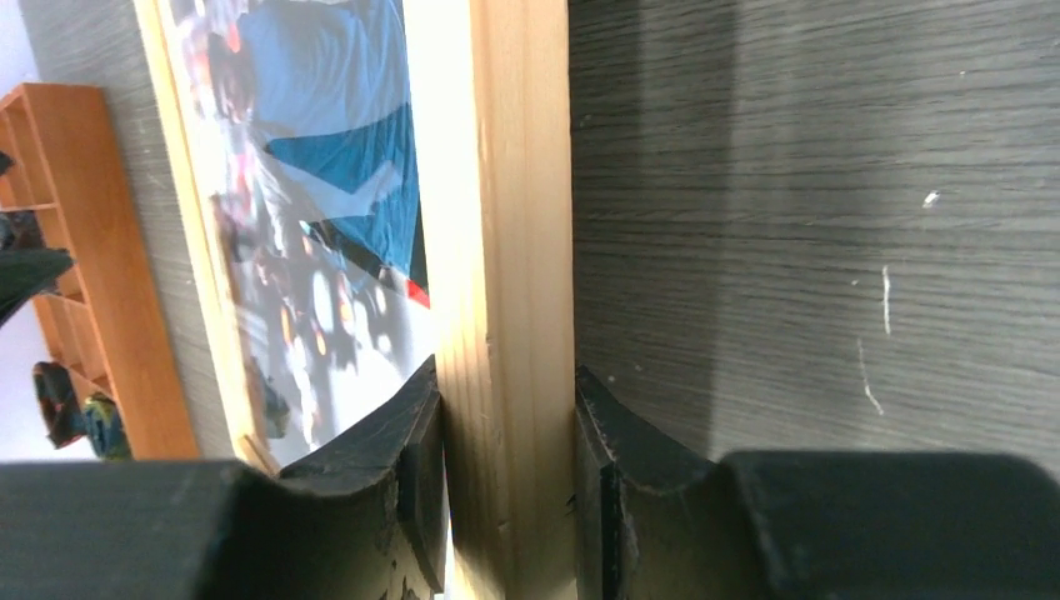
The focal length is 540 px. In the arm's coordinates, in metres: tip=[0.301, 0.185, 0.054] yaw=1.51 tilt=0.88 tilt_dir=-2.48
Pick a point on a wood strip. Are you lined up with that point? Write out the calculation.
Wood strip: pixel (488, 46)
Where the gripper would land if lowered vertically: (599, 332)
Gap right in the picture ~ 0.019 m, ignoring height (the point only appears left of the landing spot because of the viewpoint)
Gap up in the picture ~ 0.076 m
Picture right, in the arm's axes = (cos(yaw), sin(yaw)) = (cos(1.51), sin(1.51)) = (0.061, 0.998)
Picture up, in the arm's axes = (-sin(yaw), cos(yaw)) = (-0.998, 0.061)
Move = gap right * picture right + gap up * picture up = 0.019 * (0.061, 0.998) + 0.076 * (-0.998, 0.061) = (-0.075, 0.024) m
Goal = tip + move = (0.301, 0.185) + (-0.075, 0.024) = (0.226, 0.209) m
Length of the move = sqrt((-0.075)**2 + 0.024**2) = 0.079 m
Lined up (within 0.02 m)? 0.079 >= 0.02, so no
